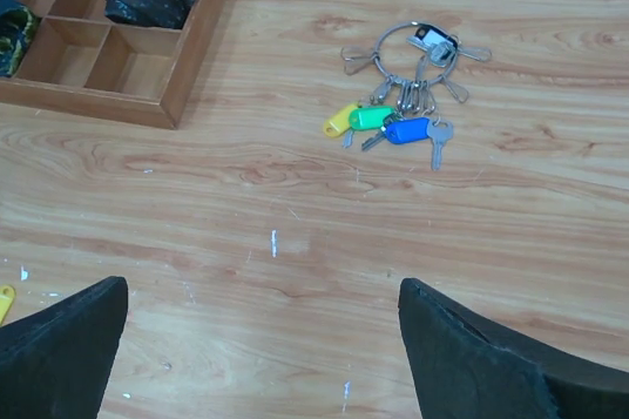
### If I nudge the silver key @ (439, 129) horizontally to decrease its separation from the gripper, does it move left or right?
left

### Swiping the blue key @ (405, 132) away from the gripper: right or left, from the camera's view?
right

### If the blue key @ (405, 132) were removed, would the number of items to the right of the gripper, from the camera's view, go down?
yes

